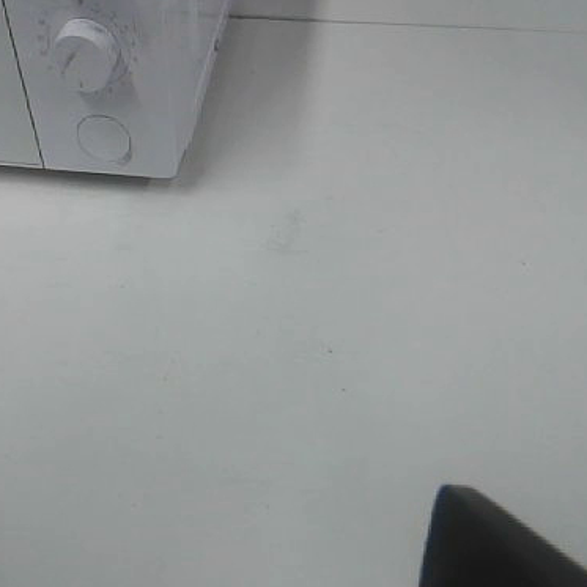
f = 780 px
[request] Hey, how wide's the round button @ 103,136?
[reply] 0.034 meters
[request] Give the depth of the round button @ 103,136 relative to the camera.
[reply] 0.501 meters
[request] camera to the microwave @ 77,79 distance pls
[reply] 0.453 meters
